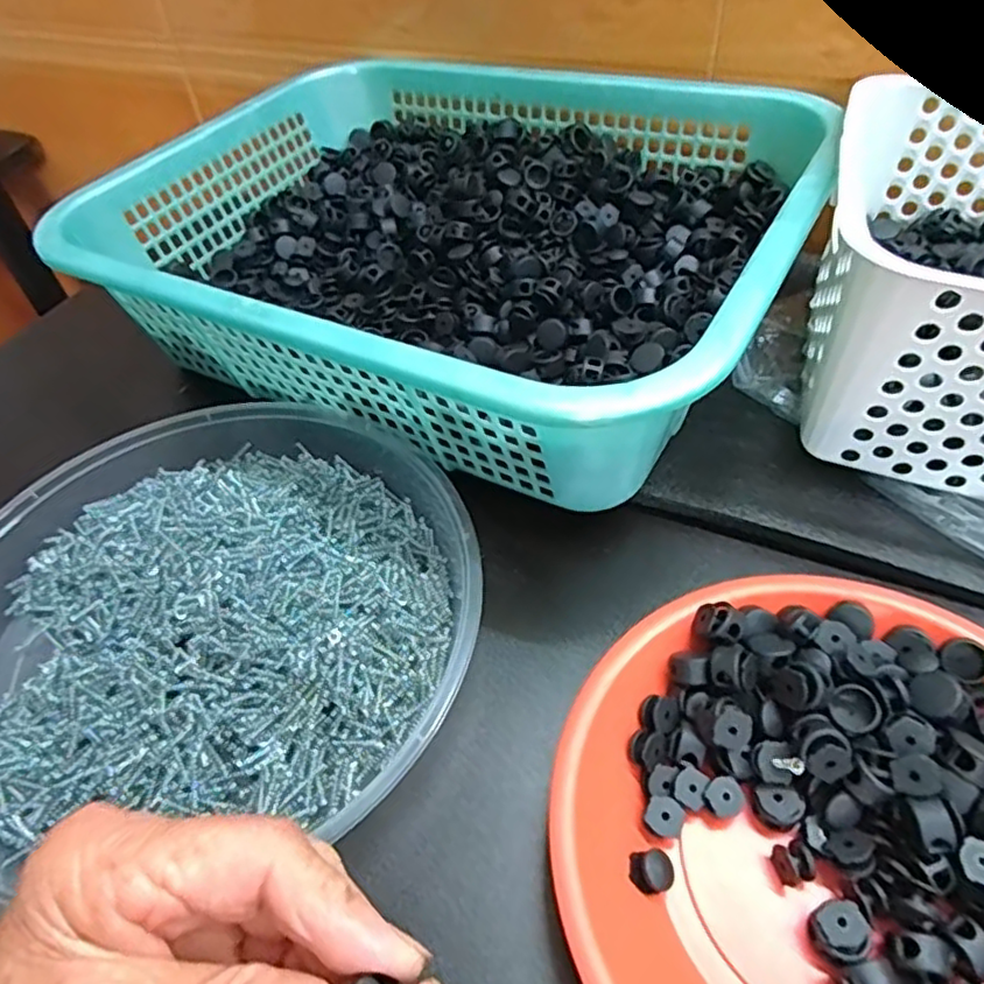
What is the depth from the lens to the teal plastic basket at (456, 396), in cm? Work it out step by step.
Opposite edges: (35, 234), (776, 295)
Physical span parallel to the image plane ≈ 43.4 cm
Span in the image = sqrt((776 - 35)^2 + (295 - 234)^2) = 744 px
Focal length ≈ 690 px
Distance from the camera = focal length * physical span / span in the image = 690 * 43.4 / 744 = 40.2 cm
